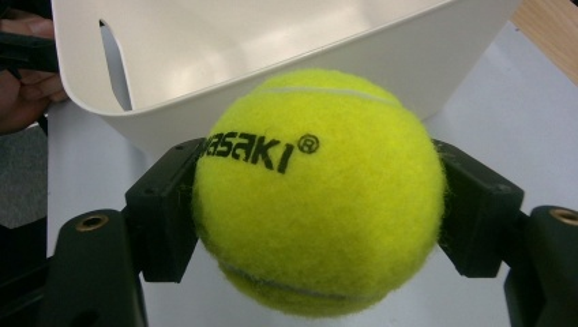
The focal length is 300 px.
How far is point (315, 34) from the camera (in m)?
0.32
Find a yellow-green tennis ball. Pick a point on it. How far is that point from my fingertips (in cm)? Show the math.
Where the fingertips would meet: at (311, 180), depth ≈ 11.2 cm
Yellow-green tennis ball: at (319, 184), depth ≈ 6.7 cm
Ahead = object depth − fingertip depth = 6.7 − 11.2 = -4.5 cm
Right of the fingertips ≈ -0.2 cm
Down from the fingertips ≈ -0.2 cm
Straight-line distance = √(ahead² + right² + down²) = √((-4.5)² + (-0.2)² + (-0.2)²) = 4.5 cm
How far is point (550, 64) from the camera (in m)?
0.29
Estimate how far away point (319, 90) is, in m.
0.08
